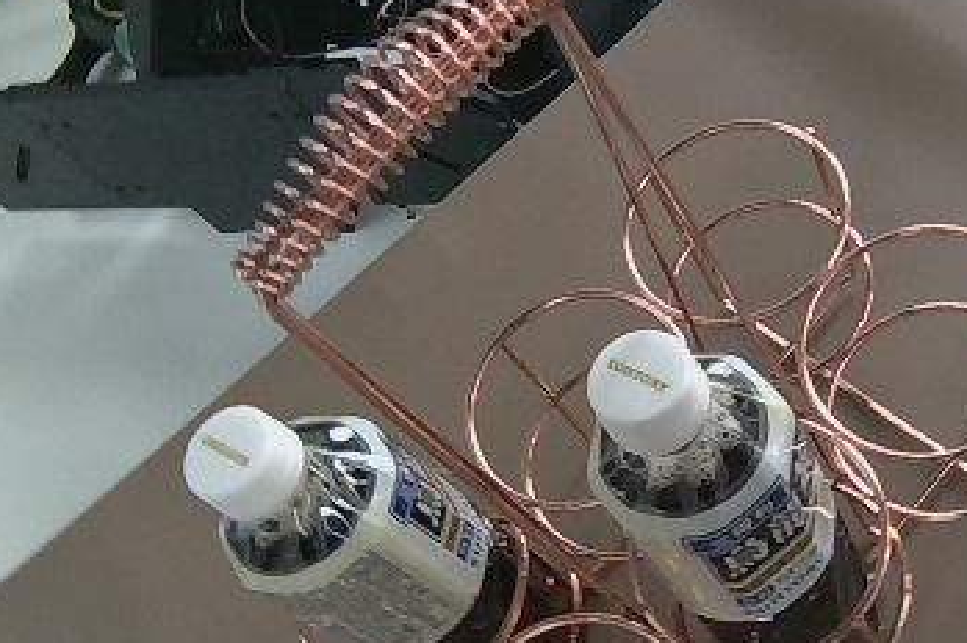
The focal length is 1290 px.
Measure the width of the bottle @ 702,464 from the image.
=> ~2 in
